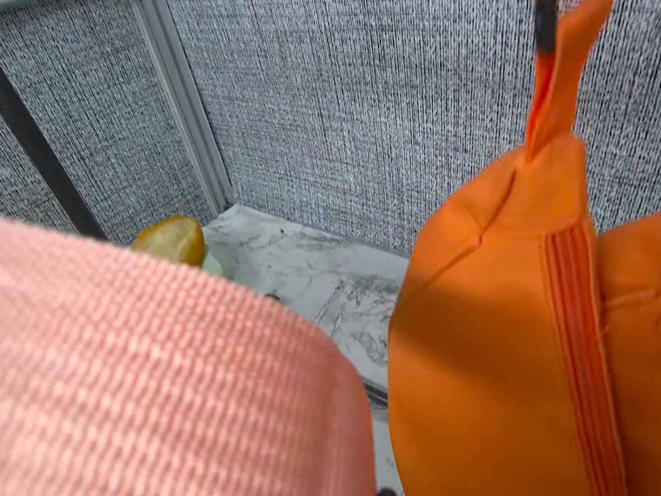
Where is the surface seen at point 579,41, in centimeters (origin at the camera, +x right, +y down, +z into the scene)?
(6.6, -5.1, 11.0)

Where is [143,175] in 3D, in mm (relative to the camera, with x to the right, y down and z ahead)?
(-325, -116, 797)

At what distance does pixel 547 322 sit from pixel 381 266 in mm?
513

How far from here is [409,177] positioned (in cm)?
60.9

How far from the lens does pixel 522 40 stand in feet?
1.409

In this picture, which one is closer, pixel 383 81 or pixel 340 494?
pixel 340 494

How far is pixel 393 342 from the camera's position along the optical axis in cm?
21.0

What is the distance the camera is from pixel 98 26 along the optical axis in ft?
2.291

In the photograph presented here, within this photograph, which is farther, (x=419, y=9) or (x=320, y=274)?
(x=320, y=274)

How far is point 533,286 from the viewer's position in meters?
0.153

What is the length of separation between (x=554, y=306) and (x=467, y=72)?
0.398 metres

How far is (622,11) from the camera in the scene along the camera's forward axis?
1.204 ft

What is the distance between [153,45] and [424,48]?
48.2cm

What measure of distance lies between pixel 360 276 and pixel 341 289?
0.038m

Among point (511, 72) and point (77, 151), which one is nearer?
point (511, 72)

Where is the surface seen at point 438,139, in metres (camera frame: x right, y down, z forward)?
(0.143, -0.131, 0.550)

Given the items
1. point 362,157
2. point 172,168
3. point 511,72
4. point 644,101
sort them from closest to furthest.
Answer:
point 644,101 → point 511,72 → point 362,157 → point 172,168

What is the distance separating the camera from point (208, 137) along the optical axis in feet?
2.754

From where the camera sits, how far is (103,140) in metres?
0.737

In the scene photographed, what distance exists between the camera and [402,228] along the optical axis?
66.2cm

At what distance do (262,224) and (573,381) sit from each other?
722 millimetres

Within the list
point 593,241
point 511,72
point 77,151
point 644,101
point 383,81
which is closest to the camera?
point 593,241

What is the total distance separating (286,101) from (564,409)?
0.611m
